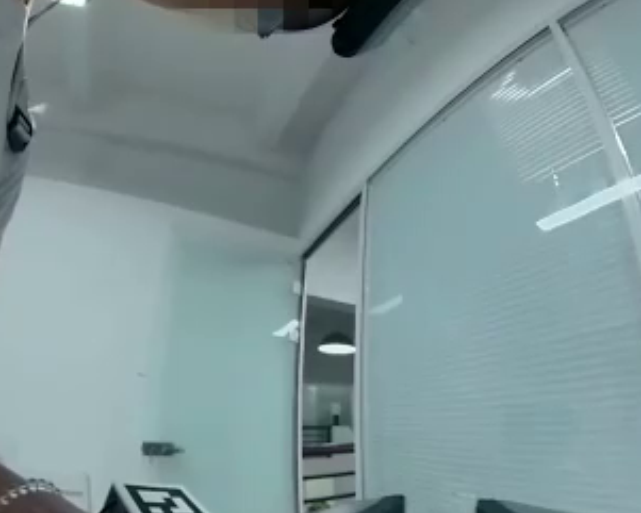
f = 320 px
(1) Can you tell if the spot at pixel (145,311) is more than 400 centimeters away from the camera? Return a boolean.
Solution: False
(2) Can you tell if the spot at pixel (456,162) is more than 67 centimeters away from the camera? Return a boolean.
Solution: True
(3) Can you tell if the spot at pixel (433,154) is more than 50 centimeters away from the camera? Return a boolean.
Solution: True
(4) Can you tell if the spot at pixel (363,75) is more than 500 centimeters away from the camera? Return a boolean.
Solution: False
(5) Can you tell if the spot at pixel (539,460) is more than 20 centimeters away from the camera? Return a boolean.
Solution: True
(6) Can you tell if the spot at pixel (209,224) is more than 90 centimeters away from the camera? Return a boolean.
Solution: True
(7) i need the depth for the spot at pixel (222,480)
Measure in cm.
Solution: Approximately 158 centimeters
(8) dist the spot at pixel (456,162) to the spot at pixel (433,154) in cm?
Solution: Approximately 17 centimeters
